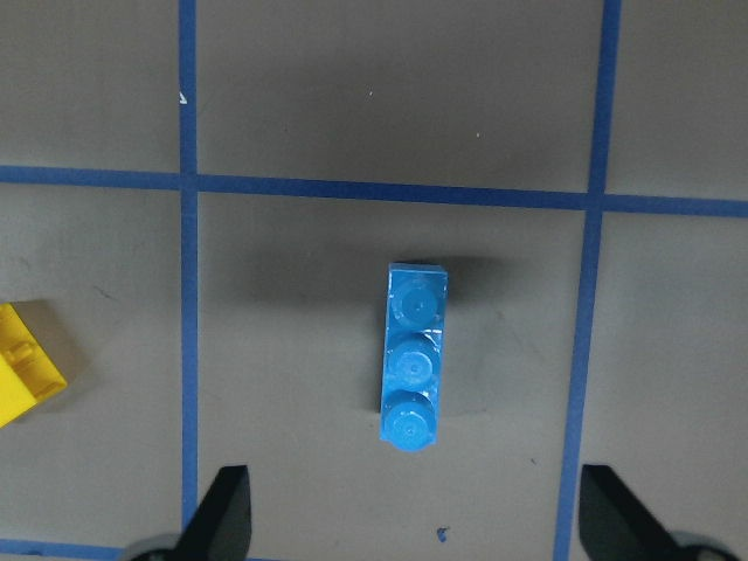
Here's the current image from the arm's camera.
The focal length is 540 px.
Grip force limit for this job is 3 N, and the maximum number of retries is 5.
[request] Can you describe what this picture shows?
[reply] A blue toy brick with three studs in a row sits on a grey surface marked with a grid of blue lines, with part of a yellow object at the left edge and dark gripper fingers at the bottom.
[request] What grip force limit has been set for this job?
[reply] 3 N
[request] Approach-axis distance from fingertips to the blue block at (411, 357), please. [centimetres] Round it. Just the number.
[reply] 11
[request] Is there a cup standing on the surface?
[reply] No, there is no cup in view.
